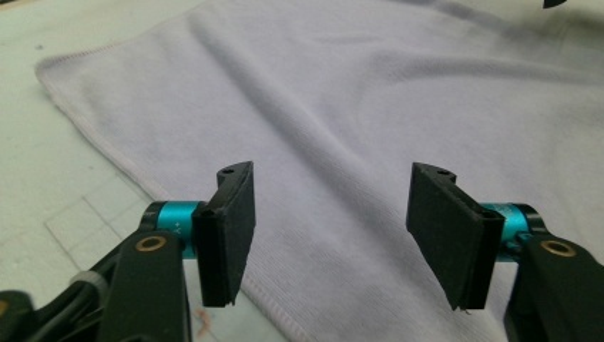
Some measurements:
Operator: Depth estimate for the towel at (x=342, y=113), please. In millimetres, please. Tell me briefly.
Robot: Maybe 219 millimetres.
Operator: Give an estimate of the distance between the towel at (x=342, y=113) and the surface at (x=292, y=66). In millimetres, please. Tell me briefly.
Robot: They're about 68 millimetres apart.
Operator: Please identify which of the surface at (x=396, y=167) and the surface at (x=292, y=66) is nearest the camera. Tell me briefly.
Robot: The surface at (x=396, y=167), it seems.
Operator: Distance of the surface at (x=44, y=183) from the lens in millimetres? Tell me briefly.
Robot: Looks like 166 millimetres.
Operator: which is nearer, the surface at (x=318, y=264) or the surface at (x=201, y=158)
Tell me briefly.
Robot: The surface at (x=318, y=264), by the look of it.
